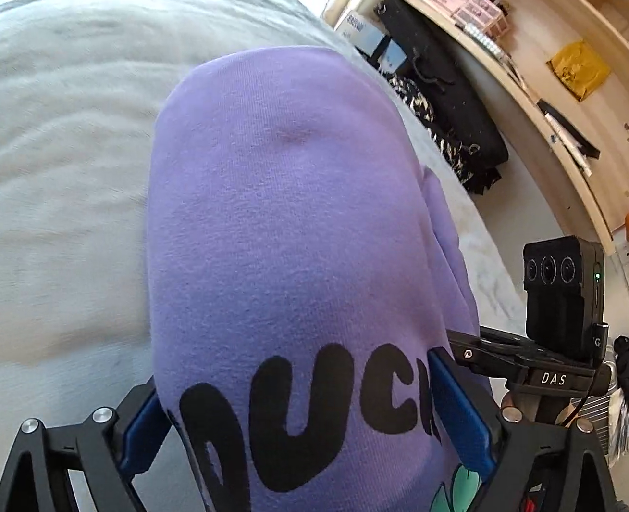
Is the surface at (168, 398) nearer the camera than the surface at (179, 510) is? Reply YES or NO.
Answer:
YES
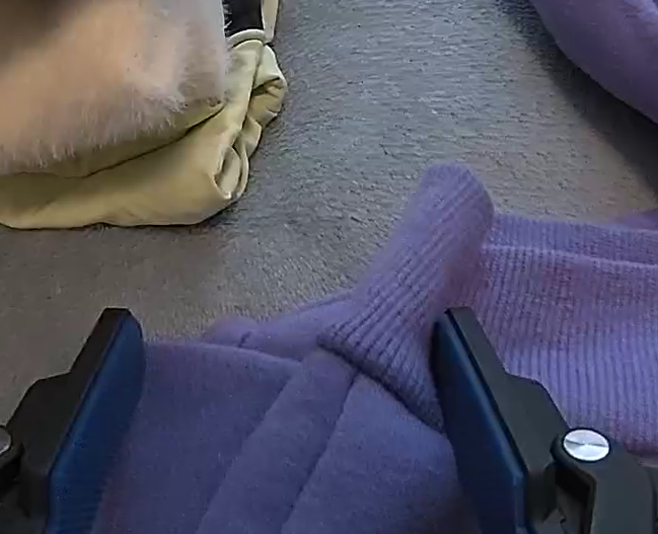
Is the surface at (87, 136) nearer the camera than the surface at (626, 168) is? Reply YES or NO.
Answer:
YES
